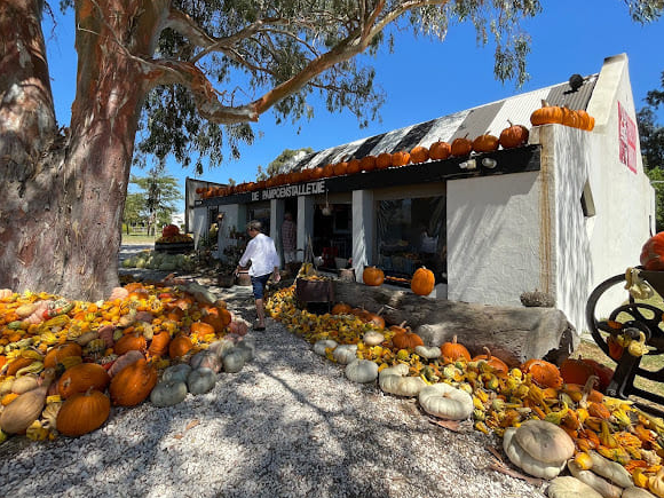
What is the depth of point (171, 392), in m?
2.939
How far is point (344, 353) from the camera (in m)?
3.932
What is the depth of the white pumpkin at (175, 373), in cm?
320.8
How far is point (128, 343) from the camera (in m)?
3.379
